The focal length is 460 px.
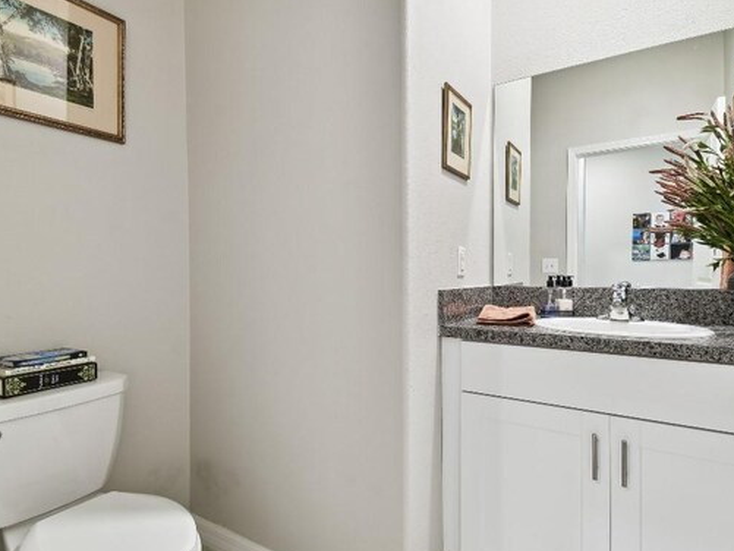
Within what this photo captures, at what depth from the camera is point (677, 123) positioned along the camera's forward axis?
1.55 meters

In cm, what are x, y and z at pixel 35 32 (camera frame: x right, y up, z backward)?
(-103, 76, -147)

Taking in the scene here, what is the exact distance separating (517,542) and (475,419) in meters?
0.37

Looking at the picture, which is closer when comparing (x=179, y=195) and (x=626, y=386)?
(x=626, y=386)

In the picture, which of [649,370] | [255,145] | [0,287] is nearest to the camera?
[649,370]

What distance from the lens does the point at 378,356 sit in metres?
1.44

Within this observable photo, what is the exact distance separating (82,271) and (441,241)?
4.02 ft

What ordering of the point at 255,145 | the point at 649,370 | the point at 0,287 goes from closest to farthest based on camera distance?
the point at 649,370 < the point at 0,287 < the point at 255,145

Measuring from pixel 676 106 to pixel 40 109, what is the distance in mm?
2138

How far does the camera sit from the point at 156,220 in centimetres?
182

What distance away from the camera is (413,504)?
1390mm

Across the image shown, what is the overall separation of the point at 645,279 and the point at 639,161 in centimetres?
44

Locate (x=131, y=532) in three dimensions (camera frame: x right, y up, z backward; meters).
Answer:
(-0.58, -0.64, -1.18)

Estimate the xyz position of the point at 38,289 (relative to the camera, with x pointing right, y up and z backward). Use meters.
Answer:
(-1.03, -0.04, -1.50)

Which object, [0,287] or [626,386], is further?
[0,287]

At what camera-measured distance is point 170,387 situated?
1.90 metres

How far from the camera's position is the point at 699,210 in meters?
1.41

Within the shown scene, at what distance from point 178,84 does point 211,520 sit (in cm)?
177

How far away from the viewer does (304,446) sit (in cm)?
161

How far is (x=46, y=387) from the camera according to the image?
1347mm

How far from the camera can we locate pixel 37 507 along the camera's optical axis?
132cm

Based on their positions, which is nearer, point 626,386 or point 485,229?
point 626,386

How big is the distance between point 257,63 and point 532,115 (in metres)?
1.11
